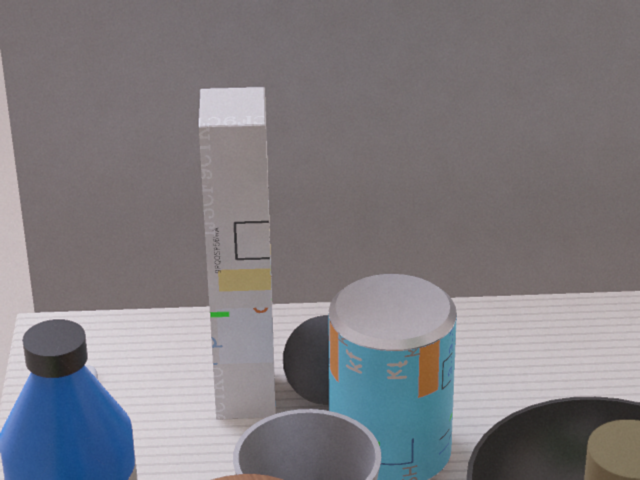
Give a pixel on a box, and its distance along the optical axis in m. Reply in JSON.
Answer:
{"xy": [238, 250], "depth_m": 0.967}

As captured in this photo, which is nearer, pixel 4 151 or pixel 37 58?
pixel 37 58

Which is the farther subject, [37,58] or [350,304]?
[37,58]

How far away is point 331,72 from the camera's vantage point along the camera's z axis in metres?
1.190

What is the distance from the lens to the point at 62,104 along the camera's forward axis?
1.194 m

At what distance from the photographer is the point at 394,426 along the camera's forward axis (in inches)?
37.31

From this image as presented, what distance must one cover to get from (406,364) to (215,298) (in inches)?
5.17

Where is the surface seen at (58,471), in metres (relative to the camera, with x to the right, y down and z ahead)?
(-0.125, 0.111, 0.785)

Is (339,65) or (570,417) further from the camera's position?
(339,65)

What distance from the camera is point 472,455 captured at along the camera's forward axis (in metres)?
0.929

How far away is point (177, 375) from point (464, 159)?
29.8 cm

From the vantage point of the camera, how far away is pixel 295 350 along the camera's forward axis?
3.349 feet

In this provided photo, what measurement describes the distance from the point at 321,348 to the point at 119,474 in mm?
236

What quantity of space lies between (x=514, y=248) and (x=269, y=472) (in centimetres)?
42.5

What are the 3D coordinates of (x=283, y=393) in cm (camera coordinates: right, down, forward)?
(-2.3, 9.9, 105.7)

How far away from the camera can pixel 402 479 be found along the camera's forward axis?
97.0 cm

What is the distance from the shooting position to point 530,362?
3.550 feet

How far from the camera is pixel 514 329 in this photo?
3.652ft
